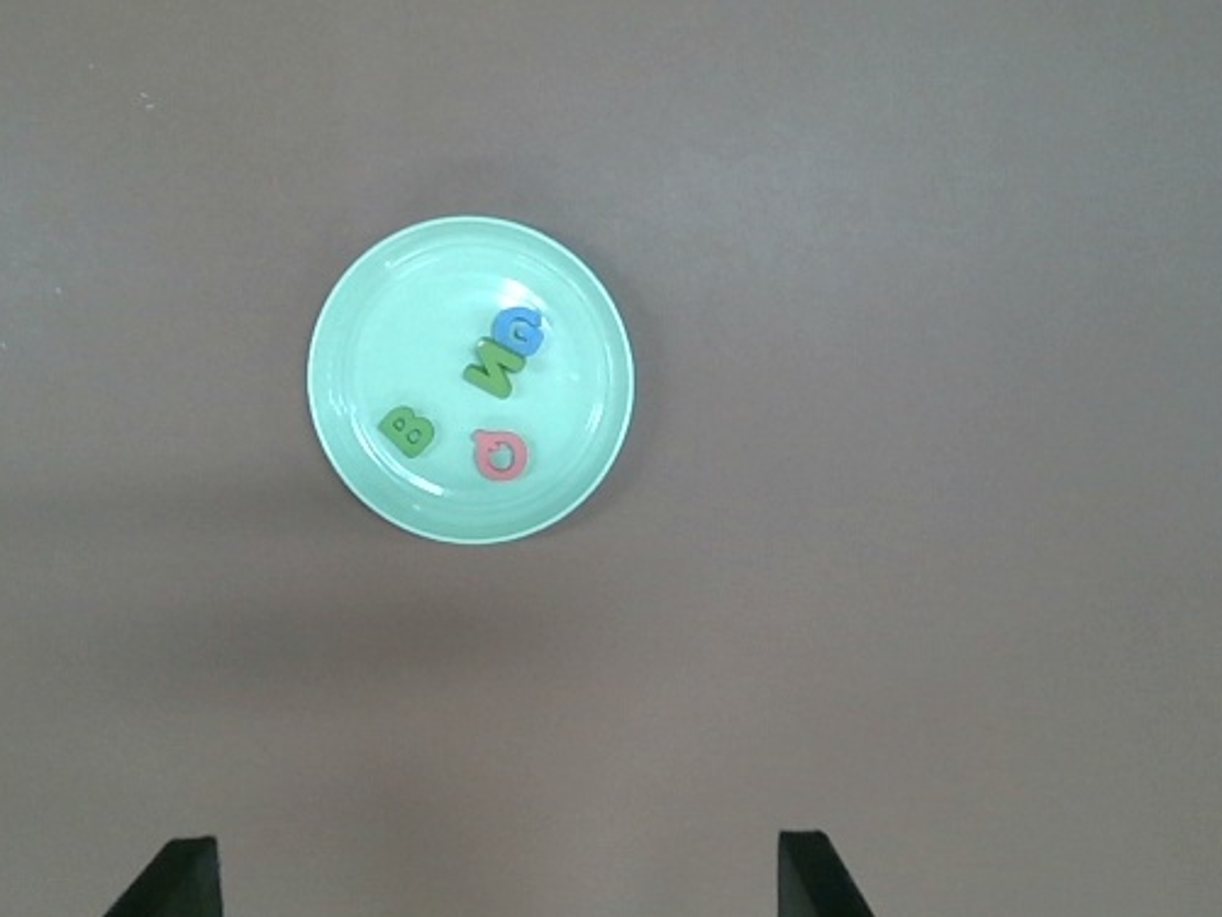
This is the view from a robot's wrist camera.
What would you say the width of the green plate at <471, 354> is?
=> 19.8cm
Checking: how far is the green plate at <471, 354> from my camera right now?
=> 59.3cm
